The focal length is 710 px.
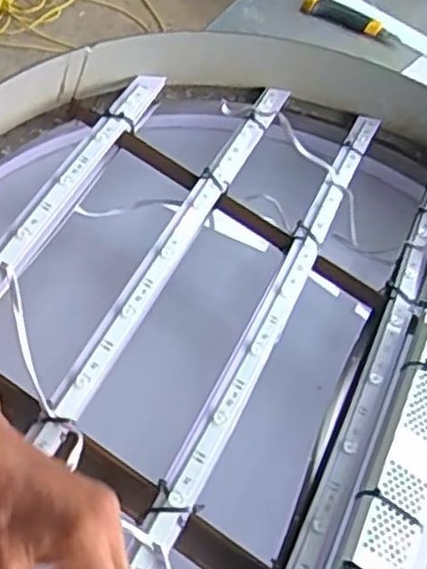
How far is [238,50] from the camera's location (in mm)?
862

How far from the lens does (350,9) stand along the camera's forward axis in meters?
1.200

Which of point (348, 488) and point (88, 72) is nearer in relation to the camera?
point (348, 488)

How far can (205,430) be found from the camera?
0.580m

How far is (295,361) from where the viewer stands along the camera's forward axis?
77.5 centimetres

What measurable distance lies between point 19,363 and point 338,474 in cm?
27.8

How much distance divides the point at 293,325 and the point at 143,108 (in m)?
0.288

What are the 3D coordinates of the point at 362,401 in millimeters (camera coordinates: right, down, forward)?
(129, 105, 661)

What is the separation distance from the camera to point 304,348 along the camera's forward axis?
77.3 cm

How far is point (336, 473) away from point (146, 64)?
1.546ft

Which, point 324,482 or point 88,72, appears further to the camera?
point 88,72

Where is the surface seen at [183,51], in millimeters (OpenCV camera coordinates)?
(-36, -267, 808)

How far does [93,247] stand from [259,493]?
31.3cm

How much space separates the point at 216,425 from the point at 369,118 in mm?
504

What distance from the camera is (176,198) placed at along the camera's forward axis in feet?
2.455

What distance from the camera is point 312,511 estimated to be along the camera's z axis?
0.587 m

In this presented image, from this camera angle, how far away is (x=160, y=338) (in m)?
0.778

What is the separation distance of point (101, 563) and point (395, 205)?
0.786 metres

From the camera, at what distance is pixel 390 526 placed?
1.914 feet

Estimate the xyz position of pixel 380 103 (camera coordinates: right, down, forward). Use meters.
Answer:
(0.200, -0.223, 0.903)
